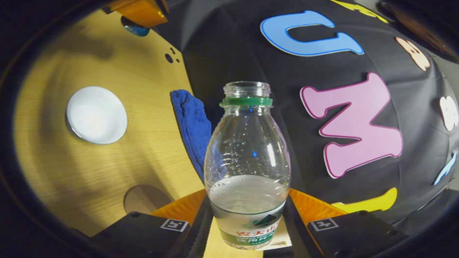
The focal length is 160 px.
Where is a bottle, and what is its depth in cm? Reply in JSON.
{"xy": [247, 160], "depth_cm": 9.8}
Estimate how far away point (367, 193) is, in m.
0.474
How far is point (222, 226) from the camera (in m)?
0.114
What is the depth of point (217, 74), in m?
0.554
